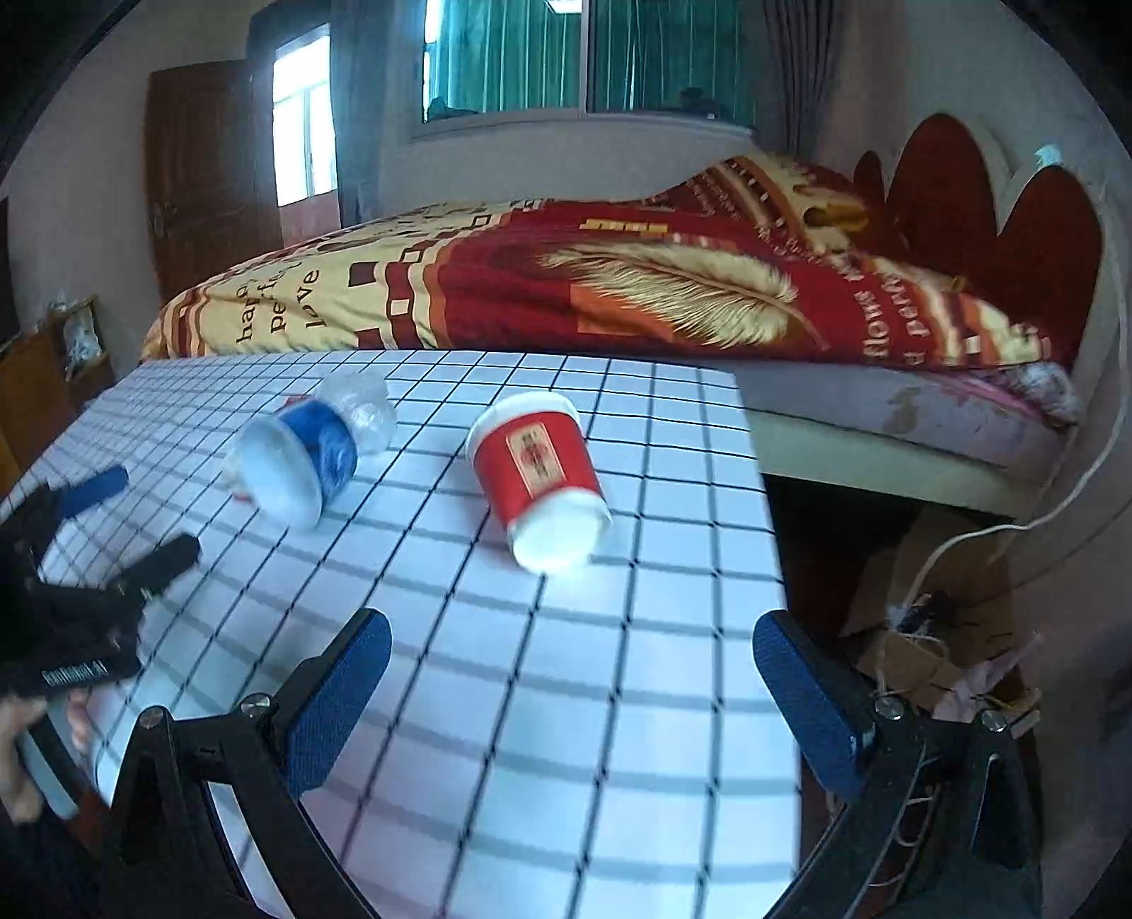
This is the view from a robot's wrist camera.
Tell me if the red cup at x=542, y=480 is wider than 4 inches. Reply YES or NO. NO.
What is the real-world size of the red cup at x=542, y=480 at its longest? 3.9 inches.
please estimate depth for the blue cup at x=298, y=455 8.5 inches.
